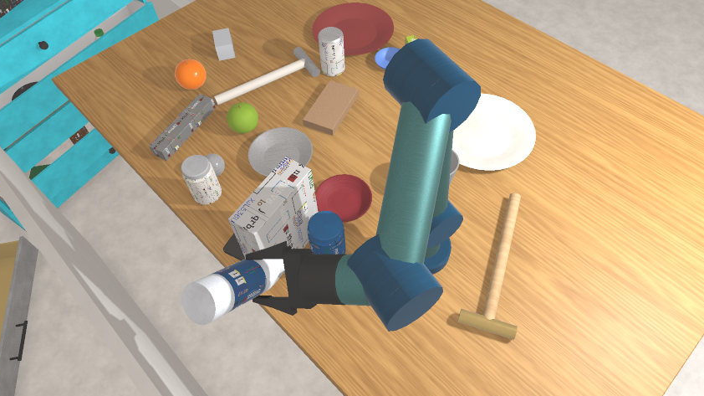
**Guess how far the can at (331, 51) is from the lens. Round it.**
It's 1.4 m away.

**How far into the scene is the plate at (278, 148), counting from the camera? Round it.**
Close to 1.3 m.

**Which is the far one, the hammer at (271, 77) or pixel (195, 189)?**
The farther one is the hammer at (271, 77).

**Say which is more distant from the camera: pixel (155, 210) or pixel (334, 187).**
That would be pixel (155, 210).

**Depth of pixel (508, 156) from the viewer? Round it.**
Somewhere near 1.3 m.

